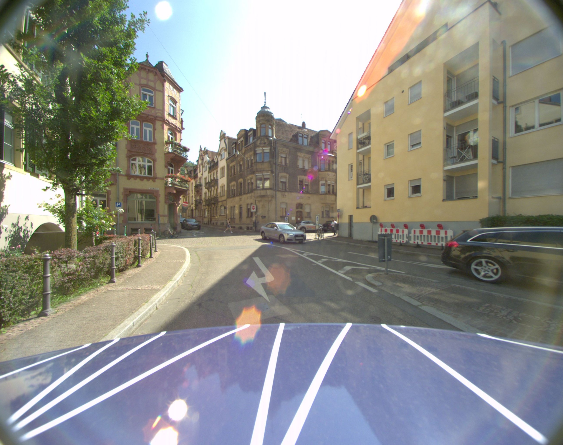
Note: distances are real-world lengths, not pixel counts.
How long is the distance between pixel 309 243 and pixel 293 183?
47.8 ft

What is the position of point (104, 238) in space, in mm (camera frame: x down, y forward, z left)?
(556, 7902, 7119)

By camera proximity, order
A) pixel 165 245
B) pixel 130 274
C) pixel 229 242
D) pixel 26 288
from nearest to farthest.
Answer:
1. pixel 26 288
2. pixel 130 274
3. pixel 165 245
4. pixel 229 242

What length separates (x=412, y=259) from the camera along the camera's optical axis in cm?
901

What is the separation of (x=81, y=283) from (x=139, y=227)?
1768 cm

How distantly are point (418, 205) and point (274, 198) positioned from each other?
16.9 metres

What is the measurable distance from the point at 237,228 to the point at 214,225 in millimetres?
10684

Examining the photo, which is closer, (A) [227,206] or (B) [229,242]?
(B) [229,242]

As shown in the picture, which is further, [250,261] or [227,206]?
[227,206]

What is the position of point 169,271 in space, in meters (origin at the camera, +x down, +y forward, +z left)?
(1.47, 6.30, 3.59)

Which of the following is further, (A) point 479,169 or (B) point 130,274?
(A) point 479,169

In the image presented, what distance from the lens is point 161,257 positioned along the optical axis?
327 inches

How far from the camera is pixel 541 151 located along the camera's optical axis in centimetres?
822

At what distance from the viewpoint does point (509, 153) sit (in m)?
9.03

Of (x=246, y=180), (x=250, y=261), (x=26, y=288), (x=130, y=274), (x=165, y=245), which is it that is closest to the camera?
(x=26, y=288)

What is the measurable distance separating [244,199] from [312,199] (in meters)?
10.0

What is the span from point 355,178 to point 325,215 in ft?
48.5

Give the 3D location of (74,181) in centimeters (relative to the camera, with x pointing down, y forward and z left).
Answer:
(-120, 552, 580)

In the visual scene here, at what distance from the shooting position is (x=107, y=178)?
6622 mm

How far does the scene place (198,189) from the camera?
148 feet

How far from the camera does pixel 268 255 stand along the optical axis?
384 inches

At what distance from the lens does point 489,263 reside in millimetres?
4864

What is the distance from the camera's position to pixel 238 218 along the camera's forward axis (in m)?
30.6
